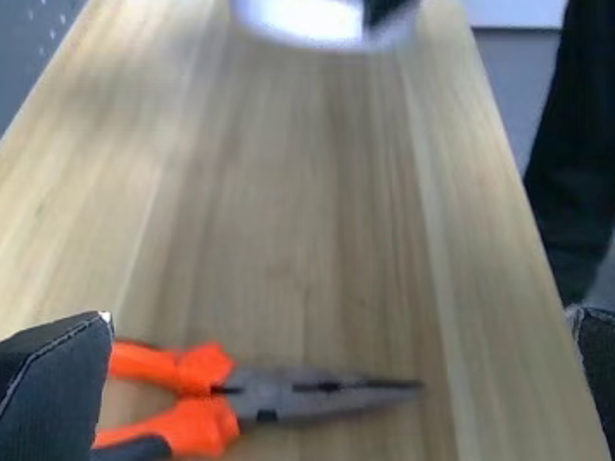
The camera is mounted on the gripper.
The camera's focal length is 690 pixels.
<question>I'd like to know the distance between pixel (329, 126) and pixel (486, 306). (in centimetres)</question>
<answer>15.4 cm.</answer>
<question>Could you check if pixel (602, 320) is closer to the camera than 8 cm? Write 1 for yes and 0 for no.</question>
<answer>0</answer>
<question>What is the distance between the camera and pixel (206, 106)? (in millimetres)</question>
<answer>411 mm.</answer>
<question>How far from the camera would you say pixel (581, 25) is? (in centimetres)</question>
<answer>84.7 cm.</answer>
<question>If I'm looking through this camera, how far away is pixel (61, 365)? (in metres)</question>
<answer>0.083 m.</answer>
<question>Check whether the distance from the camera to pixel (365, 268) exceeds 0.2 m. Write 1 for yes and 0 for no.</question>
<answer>1</answer>
